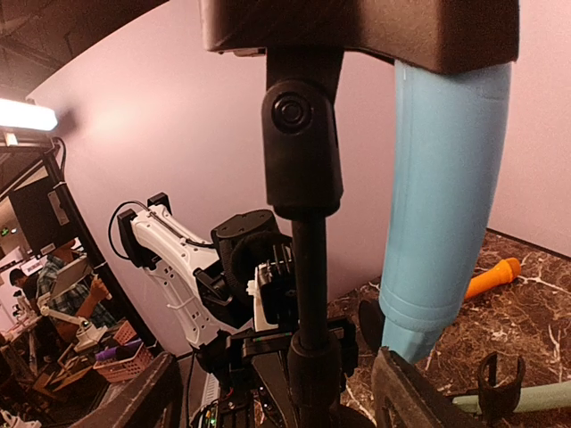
Tell me how far into the scene pixel x=463, y=359 sits, measured from the camera.
1. 77 cm
2. 40 cm
Answer: 2.
Please compute the straight-line distance between pixel x=384, y=354 and pixel x=134, y=235.
1. 46 cm
2. 118 cm
3. 189 cm
4. 74 cm
Answer: 1.
how far is pixel x=180, y=185 from pixel x=332, y=138 in real life
1. 338 cm
2. 33 cm
3. 71 cm
4. 155 cm
Answer: 3.
Need depth of pixel x=180, y=185 from the camera.
1. 200 cm
2. 74 cm
3. 122 cm
4. 45 cm
Answer: 2.
